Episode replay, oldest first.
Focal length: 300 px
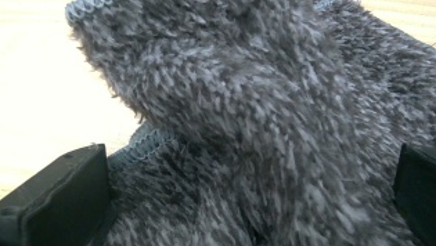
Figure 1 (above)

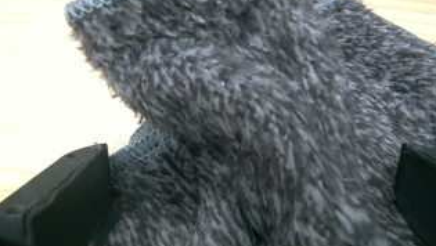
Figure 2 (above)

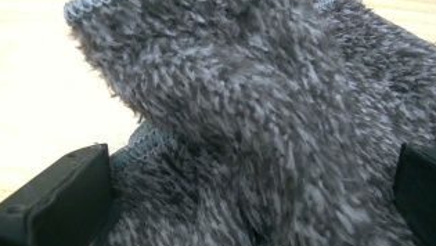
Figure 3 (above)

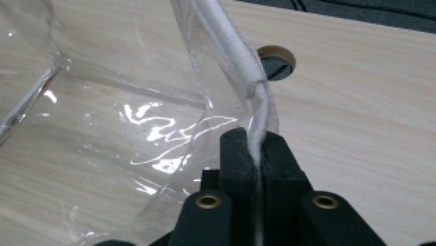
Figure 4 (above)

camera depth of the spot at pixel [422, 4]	118.1cm
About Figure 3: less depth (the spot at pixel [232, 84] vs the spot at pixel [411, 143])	the spot at pixel [232, 84]
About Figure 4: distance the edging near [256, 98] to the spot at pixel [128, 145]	21.6cm
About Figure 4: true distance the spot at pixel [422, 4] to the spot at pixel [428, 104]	117.9cm
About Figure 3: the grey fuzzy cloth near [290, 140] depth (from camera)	5.9cm
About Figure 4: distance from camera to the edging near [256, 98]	10.7cm
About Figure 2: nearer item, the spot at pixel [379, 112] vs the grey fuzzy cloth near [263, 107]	the grey fuzzy cloth near [263, 107]
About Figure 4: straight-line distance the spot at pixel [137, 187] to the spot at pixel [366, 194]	19.8cm
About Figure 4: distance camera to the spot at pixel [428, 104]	27.8cm
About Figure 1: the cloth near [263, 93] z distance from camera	6.4cm
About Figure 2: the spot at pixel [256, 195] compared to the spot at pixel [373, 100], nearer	the spot at pixel [256, 195]
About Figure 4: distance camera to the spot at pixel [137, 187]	27.2cm
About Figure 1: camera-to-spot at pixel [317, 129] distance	6.0cm
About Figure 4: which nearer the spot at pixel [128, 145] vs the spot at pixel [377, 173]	the spot at pixel [377, 173]
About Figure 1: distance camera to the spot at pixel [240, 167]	6.8cm
